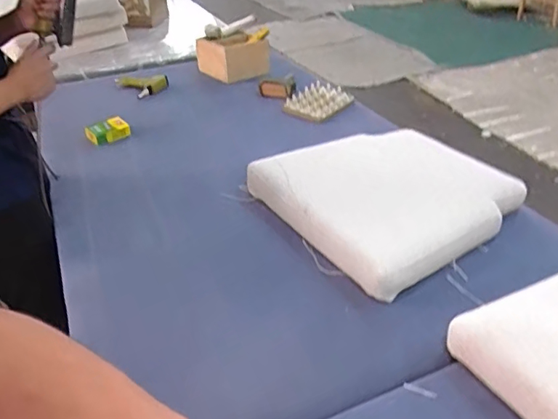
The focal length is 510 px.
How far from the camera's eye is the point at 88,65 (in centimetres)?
209.8

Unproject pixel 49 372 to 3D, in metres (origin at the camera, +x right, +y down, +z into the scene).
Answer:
(-0.127, 0.090, 0.285)

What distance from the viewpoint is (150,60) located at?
2.273 metres

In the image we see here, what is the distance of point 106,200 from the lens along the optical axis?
1.303 meters

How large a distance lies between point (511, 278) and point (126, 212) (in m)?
0.866

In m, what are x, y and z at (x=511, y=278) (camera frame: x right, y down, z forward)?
(0.455, 0.134, 1.003)

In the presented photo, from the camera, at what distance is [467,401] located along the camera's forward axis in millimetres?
771

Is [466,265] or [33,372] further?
[466,265]

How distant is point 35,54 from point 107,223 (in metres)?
0.399

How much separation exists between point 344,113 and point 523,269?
0.809 metres

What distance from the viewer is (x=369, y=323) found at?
89.0 centimetres

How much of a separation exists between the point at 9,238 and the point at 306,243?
0.665 meters

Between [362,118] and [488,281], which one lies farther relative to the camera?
[362,118]

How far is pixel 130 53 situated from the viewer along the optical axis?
2279 mm

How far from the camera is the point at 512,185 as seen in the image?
1.132m

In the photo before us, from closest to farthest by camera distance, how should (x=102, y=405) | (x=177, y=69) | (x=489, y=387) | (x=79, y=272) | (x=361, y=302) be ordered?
(x=102, y=405)
(x=489, y=387)
(x=361, y=302)
(x=79, y=272)
(x=177, y=69)

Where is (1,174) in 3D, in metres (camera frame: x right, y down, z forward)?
(-0.618, -0.078, 1.142)

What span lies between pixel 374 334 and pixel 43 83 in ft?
2.654

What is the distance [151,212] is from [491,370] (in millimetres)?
812

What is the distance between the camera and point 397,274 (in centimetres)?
91.2

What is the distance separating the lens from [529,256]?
1.066m

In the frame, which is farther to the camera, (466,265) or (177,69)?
(177,69)

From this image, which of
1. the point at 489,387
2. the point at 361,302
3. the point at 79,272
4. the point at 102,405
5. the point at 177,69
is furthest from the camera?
the point at 177,69
